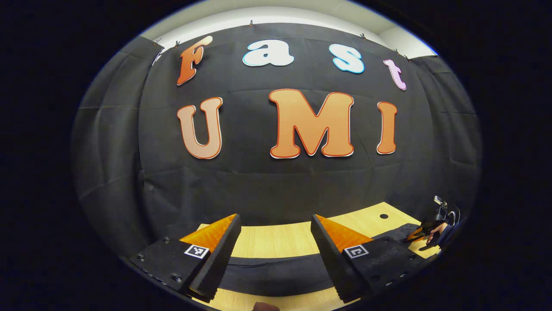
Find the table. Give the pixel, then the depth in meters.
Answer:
[276,239], 0.579 meters

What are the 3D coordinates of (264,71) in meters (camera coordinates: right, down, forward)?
(-0.052, -0.453, 0.520)

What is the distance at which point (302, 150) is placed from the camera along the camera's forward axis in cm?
60.3

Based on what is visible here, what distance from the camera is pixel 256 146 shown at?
60.2 centimetres

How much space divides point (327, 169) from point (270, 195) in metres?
0.313

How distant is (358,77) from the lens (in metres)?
0.493

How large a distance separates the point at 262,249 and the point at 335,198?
0.476 m

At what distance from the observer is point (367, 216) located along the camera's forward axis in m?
0.629

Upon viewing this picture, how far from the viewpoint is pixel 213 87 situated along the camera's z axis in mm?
538

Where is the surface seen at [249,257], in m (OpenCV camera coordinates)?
(-0.111, 0.485, 0.443)

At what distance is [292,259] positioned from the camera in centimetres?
43.0

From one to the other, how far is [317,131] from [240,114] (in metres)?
0.347

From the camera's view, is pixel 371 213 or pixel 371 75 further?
pixel 371 213

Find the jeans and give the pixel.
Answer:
(276,270)

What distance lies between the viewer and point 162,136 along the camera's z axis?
57.4cm

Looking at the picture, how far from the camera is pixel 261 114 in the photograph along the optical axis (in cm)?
57.0

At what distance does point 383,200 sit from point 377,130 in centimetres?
55.1
